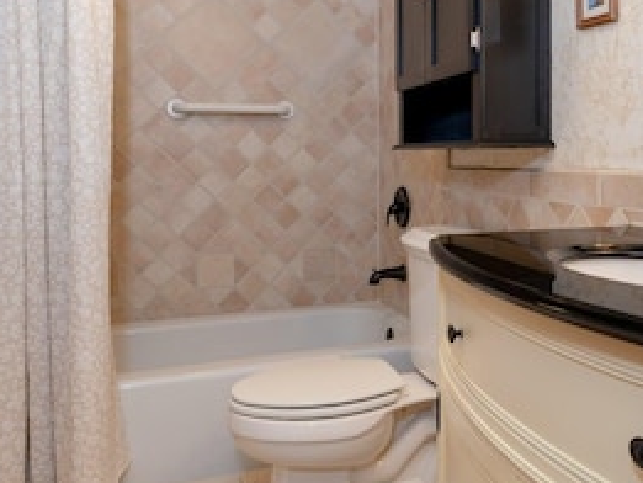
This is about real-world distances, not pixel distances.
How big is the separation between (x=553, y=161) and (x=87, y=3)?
1.47m

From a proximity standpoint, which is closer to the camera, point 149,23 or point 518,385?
point 518,385

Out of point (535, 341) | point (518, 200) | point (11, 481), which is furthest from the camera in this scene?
point (11, 481)

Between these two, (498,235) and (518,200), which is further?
(518,200)

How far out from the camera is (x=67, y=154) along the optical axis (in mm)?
1992

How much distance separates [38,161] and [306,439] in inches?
44.6

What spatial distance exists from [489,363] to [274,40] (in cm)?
217

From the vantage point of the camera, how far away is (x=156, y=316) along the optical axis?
275 centimetres

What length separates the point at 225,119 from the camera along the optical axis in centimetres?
272

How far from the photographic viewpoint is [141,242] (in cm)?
271

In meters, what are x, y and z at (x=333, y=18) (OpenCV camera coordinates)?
(0.07, -1.05, 2.74)

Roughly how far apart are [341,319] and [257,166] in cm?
78

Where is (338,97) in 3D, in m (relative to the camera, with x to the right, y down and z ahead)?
(0.10, -0.69, 2.80)

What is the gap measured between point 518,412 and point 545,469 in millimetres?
82

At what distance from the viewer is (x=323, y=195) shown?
285cm

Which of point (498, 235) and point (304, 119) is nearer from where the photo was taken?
point (498, 235)

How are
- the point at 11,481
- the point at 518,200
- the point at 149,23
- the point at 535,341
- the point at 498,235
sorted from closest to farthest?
the point at 535,341 < the point at 498,235 < the point at 518,200 < the point at 11,481 < the point at 149,23

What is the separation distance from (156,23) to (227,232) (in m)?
0.93

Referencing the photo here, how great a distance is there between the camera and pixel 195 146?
107 inches

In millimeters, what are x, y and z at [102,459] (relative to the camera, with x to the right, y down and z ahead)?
(-595, 603, 2001)

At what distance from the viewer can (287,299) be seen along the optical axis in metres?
2.87

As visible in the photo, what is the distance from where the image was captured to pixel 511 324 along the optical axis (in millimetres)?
807

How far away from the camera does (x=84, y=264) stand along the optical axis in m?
1.97
